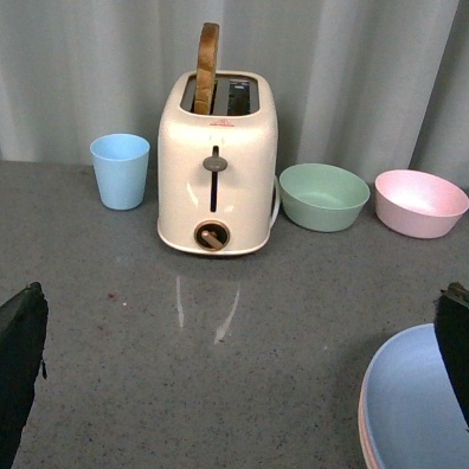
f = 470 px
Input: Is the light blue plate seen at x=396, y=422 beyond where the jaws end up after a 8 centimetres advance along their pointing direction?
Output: Yes.
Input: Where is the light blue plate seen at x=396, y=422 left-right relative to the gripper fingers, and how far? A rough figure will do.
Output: Right by 15 centimetres.
